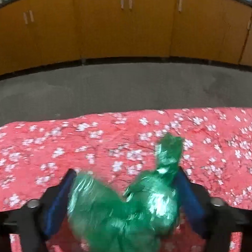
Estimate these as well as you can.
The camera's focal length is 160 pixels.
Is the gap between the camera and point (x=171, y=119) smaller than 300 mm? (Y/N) Y
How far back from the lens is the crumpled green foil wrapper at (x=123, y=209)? Measured from the camera, the crumpled green foil wrapper at (x=123, y=209) is 78 mm away.
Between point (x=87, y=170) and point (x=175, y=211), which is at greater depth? Of point (x=87, y=170) and point (x=175, y=211), the one sitting further away is point (x=87, y=170).
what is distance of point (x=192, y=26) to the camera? From where the picture was taken, point (x=192, y=26) is about 1068 mm away.
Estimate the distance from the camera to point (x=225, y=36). The picture puts point (x=225, y=36) at a depth of 1099 mm.
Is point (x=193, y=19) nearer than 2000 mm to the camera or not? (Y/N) Y
